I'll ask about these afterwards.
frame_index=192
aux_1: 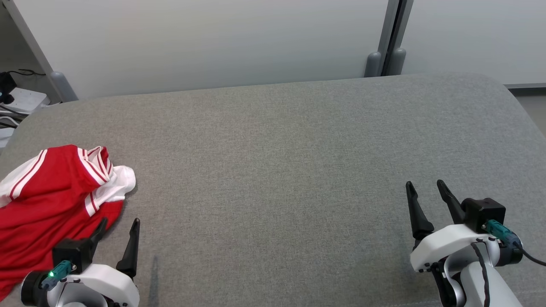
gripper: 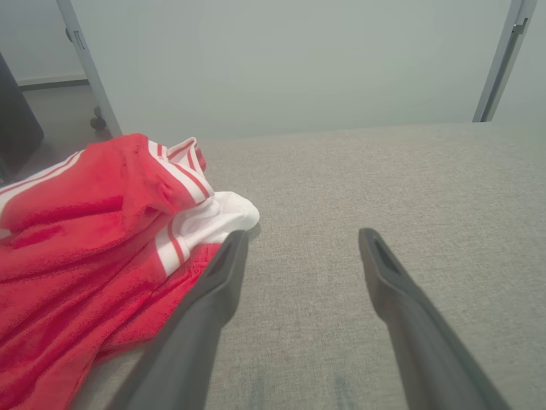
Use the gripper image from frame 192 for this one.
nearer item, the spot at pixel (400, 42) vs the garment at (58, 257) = garment at (58, 257)
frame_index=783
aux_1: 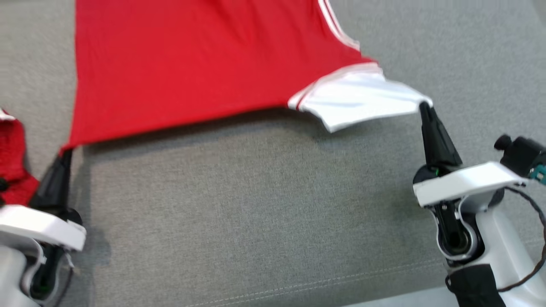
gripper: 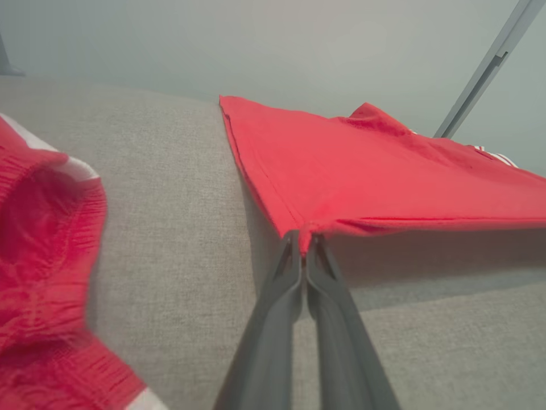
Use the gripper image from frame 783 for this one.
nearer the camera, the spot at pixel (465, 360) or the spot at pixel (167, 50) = spot at pixel (465, 360)
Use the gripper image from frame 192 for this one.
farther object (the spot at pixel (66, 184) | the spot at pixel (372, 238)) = spot at pixel (66, 184)
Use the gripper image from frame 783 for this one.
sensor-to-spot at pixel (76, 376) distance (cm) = 10
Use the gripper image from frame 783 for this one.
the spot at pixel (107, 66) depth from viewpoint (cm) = 51
